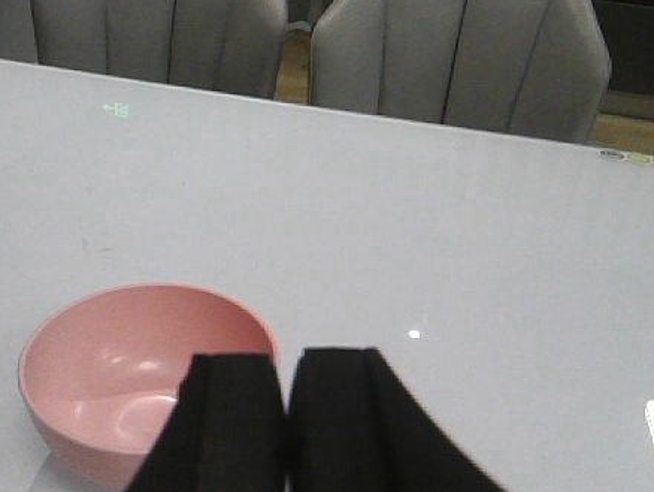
Measured from the camera, point (387,480) is 89 mm away.
Seen from the camera, point (365,56) lies at a depth of 1264 mm.
In camera coordinates, point (635,219) has a depth of 717 mm.
From point (515,207) to point (242,186) it is 260 mm.
The camera is separated from point (242,186) by 696 mm.
As for point (499,109) and point (515,207), the farther away is point (499,109).
